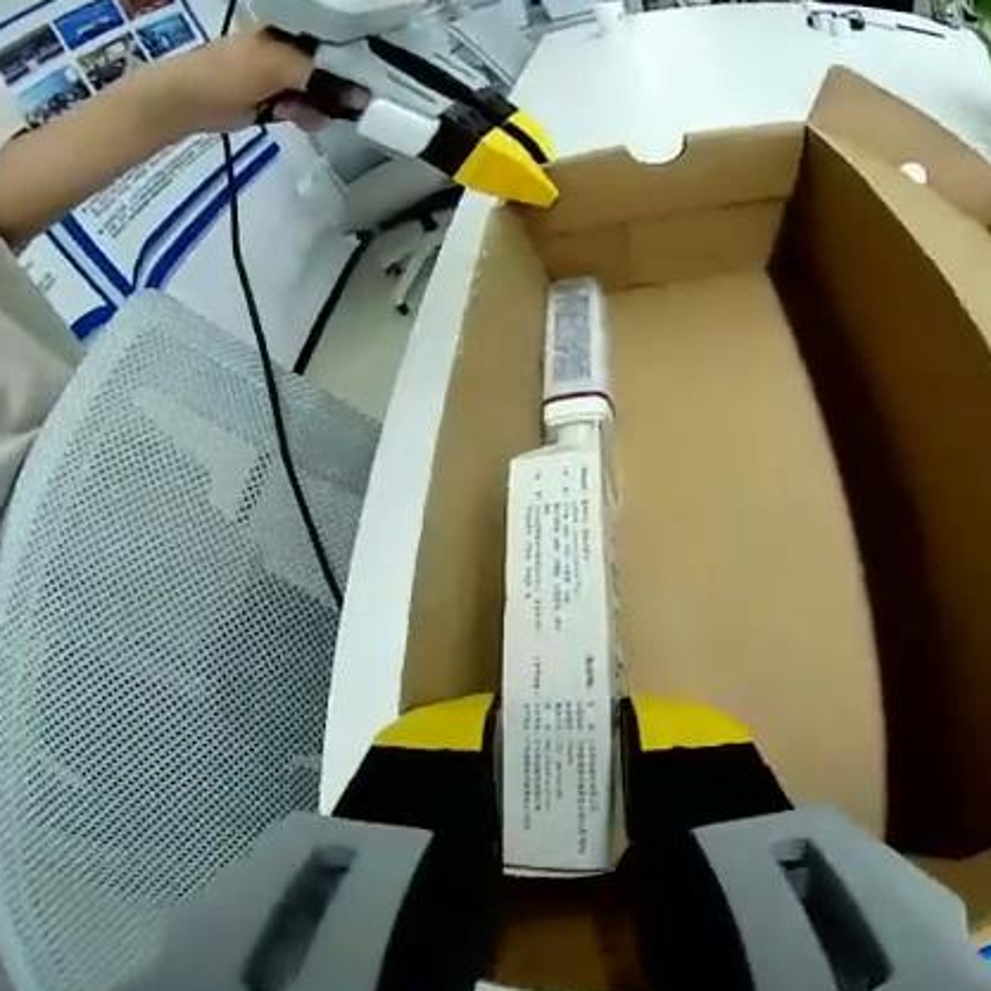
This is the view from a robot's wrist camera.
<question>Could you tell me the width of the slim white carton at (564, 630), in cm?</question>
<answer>About 2.8cm</answer>
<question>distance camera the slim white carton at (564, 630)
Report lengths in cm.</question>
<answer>About 11.7cm</answer>
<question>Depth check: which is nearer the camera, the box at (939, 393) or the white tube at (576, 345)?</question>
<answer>The box</answer>
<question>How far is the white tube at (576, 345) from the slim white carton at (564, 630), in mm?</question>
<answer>About 137mm</answer>
